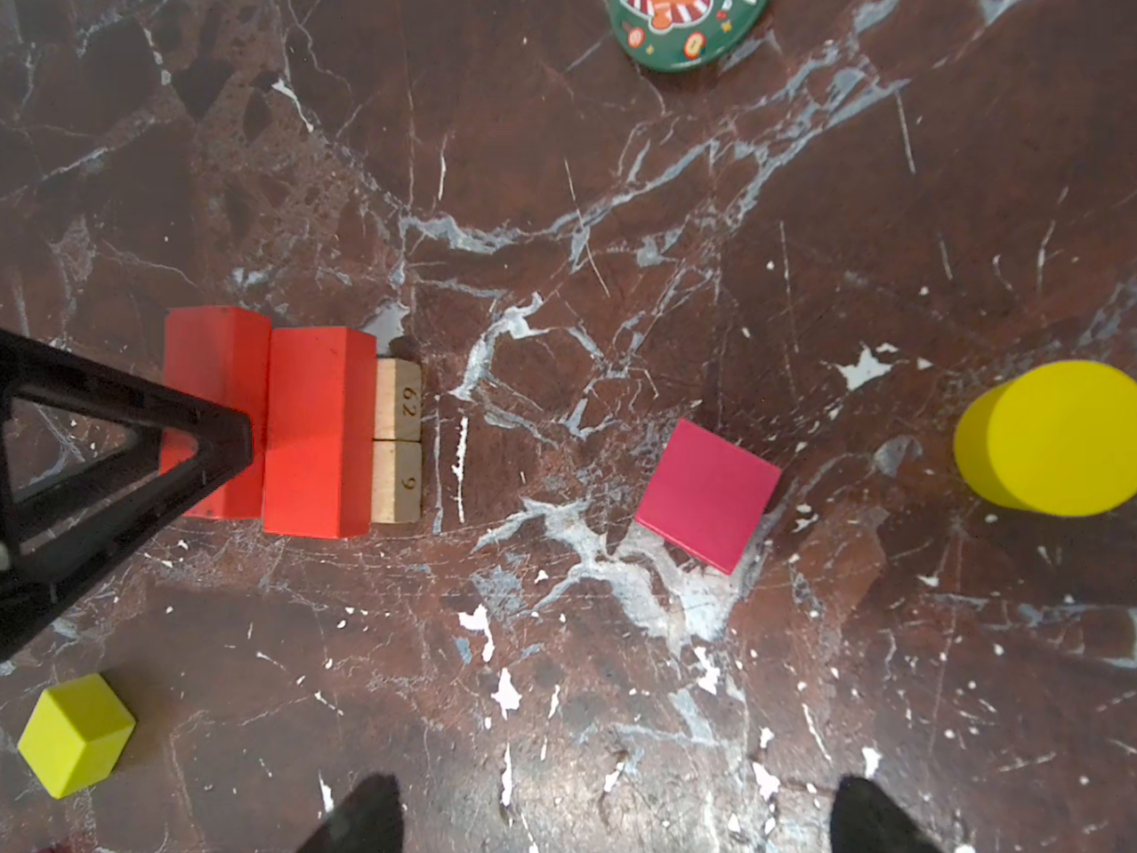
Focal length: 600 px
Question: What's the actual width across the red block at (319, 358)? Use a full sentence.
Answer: For the red block at (319, 358), the width is 3 cm.

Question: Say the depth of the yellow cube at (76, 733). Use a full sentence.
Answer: Measured from the camera, the yellow cube at (76, 733) is 23 cm away.

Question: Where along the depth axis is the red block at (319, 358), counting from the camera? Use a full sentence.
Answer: The range from the camera to the red block at (319, 358) is 18 cm.

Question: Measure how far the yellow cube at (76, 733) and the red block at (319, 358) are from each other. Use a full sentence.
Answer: The Euclidean distance from the yellow cube at (76, 733) to the red block at (319, 358) measures 18 cm.

